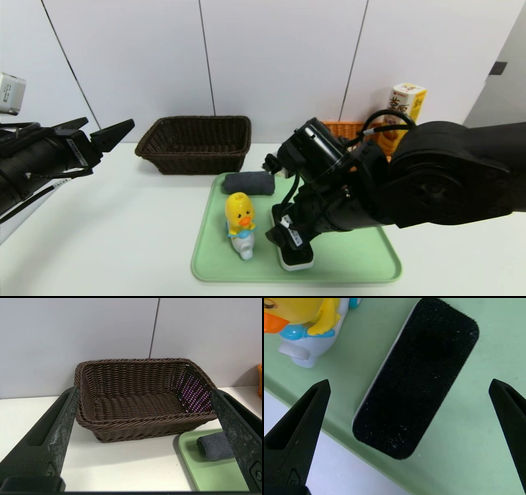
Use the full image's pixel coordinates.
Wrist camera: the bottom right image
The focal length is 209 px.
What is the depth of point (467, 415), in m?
0.196
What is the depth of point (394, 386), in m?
0.159
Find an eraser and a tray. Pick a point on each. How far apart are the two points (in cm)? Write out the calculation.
Eraser: pixel (428, 358), depth: about 15.7 cm
Tray: pixel (521, 342), depth: about 18.8 cm
Gap across the image: about 9.3 cm
Depth gap = 18.8 - 15.7 = 3.1 cm
Distance = sqrt(gap across the image^2 + depth gap^2) = sqrt(9.3^2 + 3.1^2) = 9.8 cm
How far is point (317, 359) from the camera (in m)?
0.185
